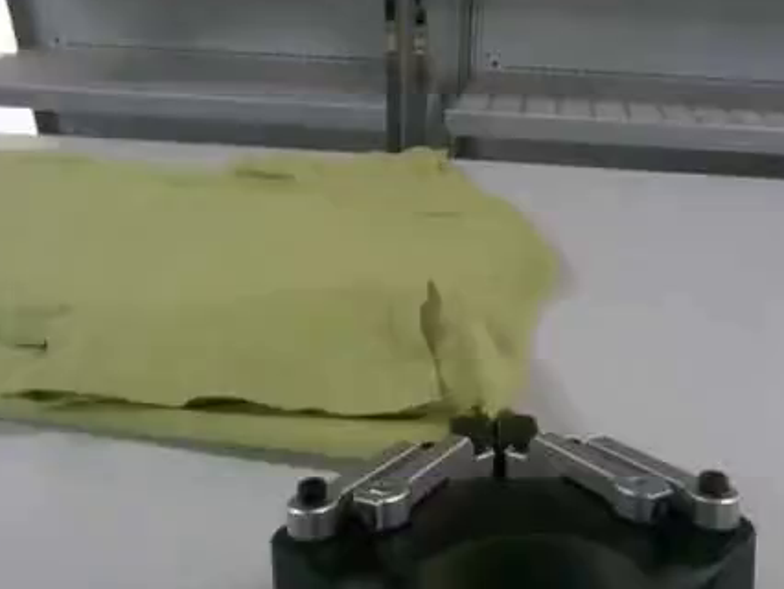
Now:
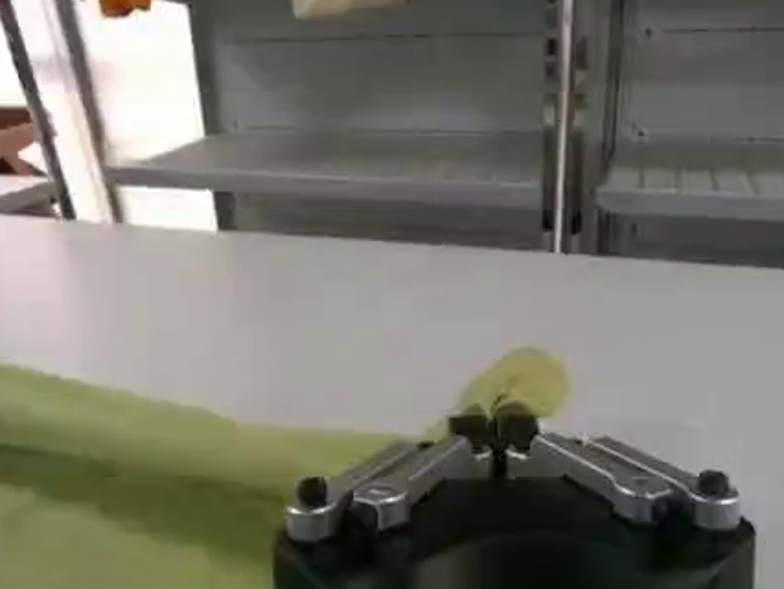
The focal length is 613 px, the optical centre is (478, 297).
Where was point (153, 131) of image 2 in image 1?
out of view
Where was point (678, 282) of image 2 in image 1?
[489, 177]
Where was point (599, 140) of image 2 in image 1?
[452, 67]
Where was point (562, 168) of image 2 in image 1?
[405, 86]
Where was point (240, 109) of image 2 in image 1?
[60, 22]
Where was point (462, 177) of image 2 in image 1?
[310, 99]
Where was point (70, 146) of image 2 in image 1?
out of view
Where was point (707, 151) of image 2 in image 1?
[556, 82]
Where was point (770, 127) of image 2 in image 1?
[614, 61]
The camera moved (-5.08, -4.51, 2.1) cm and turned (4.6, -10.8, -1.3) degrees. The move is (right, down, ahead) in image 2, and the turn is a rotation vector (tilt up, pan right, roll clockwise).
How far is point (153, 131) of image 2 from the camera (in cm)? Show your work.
Same point in image 1: out of view, so can't triangulate
Depth by eye ≈ 190.3 cm
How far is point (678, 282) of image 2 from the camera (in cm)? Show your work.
Same point in image 1: (489, 177)
Lens distortion: small
Without the rotation = (489, 177) rotated by (-4.6, 10.8, 1.3) degrees = (608, 227)
Parallax in x = 608 - 678 = -70 px
Pixels from centre = 608 - 478 = 130 px
Depth = (focal length × move right - pixels from centre × move ahead) / parallax = (613 × (-5.08) - 130 × 2.1) / (-70) = (-3114.04 - 273) / (-70) = -3387.04 / (-70) = 48.4 cm
